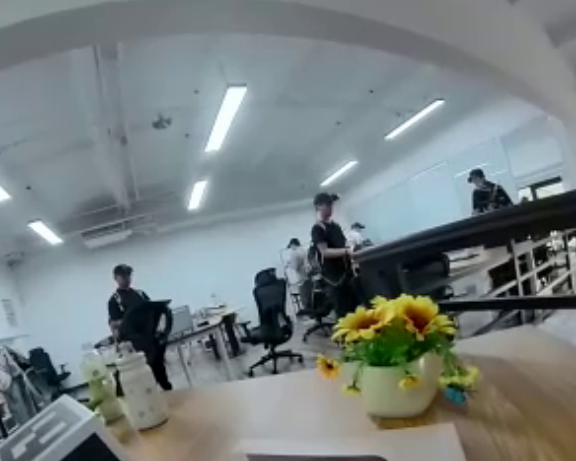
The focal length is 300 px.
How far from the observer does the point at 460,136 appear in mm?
4854

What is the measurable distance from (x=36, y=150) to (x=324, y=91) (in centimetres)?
386.6

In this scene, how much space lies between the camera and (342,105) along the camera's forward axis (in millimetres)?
4896

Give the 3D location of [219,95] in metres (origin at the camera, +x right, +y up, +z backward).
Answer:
(-0.832, 1.772, -3.900)

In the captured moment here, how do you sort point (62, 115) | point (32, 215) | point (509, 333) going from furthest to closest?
point (32, 215), point (62, 115), point (509, 333)

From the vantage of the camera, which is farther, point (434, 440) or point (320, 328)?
point (320, 328)

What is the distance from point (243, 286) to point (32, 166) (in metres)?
3.87

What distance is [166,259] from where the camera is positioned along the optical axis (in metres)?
5.35

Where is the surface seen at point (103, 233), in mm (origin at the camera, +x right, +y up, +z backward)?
(-3486, 115, -5243)

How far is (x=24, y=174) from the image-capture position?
11.071 feet

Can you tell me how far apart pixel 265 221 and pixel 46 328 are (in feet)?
15.79

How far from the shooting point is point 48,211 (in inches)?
175.94

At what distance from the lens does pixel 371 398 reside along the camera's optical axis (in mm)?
356

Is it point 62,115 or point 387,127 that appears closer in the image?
point 62,115

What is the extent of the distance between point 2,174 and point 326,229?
412.3 cm

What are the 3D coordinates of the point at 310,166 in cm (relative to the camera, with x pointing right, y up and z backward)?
(44.9, 127.8, -619.6)

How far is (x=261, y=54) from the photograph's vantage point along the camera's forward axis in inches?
134.31

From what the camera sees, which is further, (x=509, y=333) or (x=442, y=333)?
(x=509, y=333)

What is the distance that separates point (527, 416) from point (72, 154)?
4755 millimetres

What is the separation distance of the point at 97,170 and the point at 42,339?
3.49 m

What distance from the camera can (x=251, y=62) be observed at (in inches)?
137.44

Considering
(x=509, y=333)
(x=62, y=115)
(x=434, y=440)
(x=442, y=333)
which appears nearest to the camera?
(x=434, y=440)

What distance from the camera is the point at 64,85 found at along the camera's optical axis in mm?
2585
